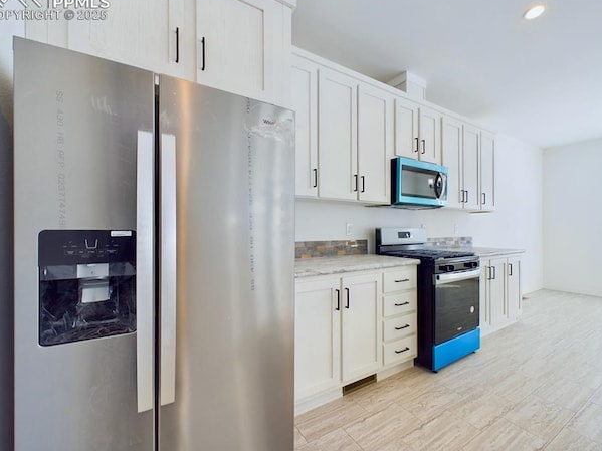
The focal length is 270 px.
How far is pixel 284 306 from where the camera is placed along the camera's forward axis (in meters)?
1.22

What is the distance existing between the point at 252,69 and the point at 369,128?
124 cm

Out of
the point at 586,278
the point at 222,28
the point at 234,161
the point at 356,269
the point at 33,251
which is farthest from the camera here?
the point at 586,278

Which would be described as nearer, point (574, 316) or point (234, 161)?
point (234, 161)

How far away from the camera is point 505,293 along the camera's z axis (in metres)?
3.18

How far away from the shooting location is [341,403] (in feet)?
6.28

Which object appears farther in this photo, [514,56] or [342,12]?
[514,56]

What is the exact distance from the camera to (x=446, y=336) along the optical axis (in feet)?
7.60

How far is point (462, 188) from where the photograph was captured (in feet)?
10.5

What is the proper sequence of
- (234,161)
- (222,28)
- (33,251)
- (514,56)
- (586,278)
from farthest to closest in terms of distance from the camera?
(586,278) → (514,56) → (222,28) → (234,161) → (33,251)

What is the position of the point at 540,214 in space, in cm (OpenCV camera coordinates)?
(473, -21, 529)

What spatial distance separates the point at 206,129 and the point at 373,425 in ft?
6.33

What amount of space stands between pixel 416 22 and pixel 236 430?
280 centimetres

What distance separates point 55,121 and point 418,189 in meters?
2.61

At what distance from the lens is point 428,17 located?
200cm

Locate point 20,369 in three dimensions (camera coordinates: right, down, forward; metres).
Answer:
(-0.79, 0.41, 0.78)

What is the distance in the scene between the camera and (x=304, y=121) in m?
2.00

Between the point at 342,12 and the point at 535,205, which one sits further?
the point at 535,205

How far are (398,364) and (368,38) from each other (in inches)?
108

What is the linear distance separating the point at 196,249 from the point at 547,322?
14.6ft

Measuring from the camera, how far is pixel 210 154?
1.05 metres

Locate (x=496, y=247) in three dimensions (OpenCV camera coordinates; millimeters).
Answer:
(3152, 358, 4313)

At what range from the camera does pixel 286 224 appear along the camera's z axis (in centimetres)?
123
